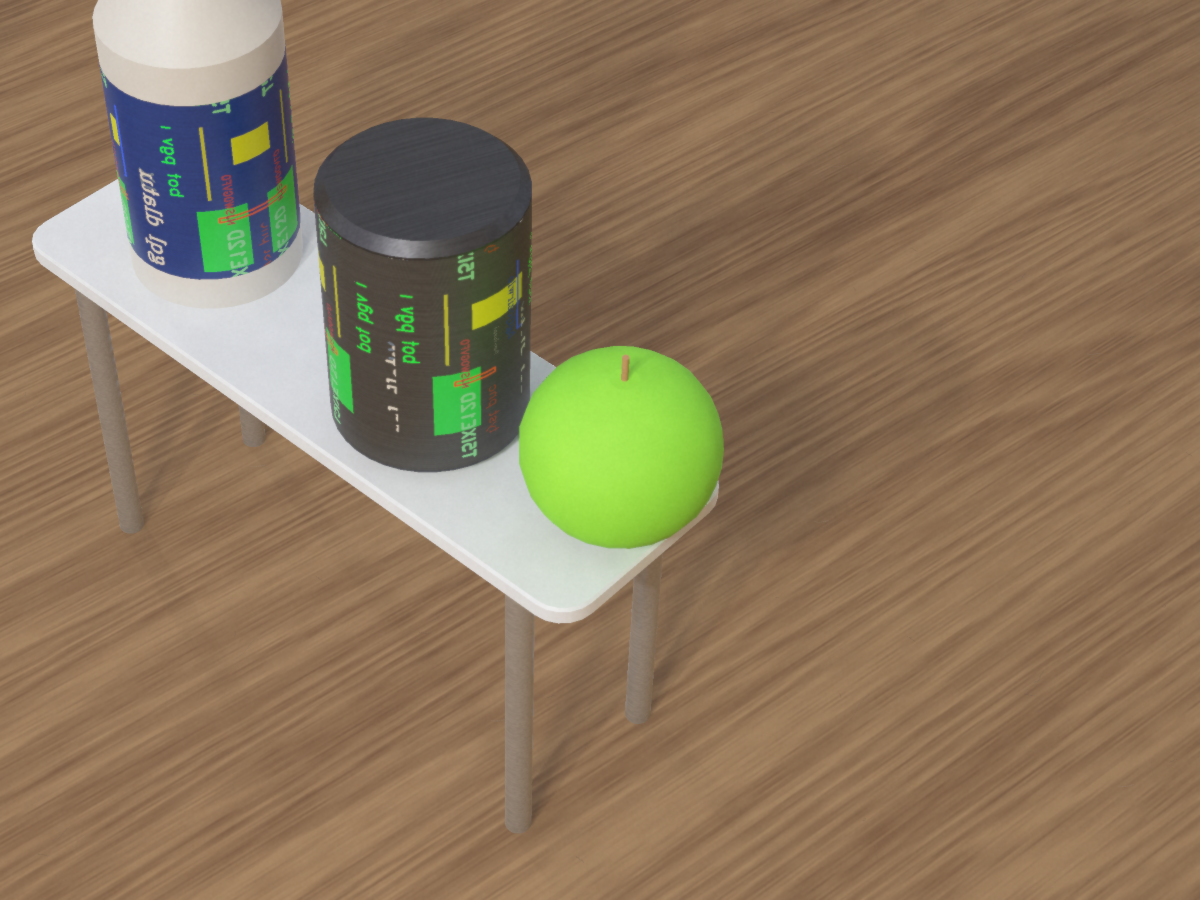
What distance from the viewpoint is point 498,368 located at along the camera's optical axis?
2.505 ft

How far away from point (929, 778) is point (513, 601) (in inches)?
8.87

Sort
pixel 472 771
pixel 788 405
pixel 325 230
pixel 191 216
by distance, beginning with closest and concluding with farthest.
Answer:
pixel 325 230 → pixel 191 216 → pixel 472 771 → pixel 788 405

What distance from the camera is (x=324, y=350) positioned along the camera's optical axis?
835mm

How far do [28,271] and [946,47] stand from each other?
532mm

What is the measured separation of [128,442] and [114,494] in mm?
33

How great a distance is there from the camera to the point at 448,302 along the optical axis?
0.73 metres

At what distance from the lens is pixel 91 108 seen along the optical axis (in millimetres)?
1191

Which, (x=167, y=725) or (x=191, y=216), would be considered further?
(x=167, y=725)

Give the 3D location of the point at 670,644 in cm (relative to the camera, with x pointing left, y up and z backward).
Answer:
(-3.1, -8.4, -94.2)

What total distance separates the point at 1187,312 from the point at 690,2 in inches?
14.08

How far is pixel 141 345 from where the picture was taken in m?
1.06

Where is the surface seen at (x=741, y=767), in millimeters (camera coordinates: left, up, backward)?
(-58, -131, -898)

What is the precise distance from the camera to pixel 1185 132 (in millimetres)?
1206

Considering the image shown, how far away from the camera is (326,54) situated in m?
1.23

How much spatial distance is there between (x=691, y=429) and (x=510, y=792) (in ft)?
0.65

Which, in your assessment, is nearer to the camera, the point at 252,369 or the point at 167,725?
the point at 252,369

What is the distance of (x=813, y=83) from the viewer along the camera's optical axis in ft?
4.03

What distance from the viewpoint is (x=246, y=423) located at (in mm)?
1006

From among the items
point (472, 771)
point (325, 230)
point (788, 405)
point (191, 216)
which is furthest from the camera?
point (788, 405)

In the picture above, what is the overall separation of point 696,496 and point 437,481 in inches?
4.09

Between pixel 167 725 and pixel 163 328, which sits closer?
pixel 163 328

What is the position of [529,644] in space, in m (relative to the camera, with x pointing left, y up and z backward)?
(0.026, -0.070, -0.789)
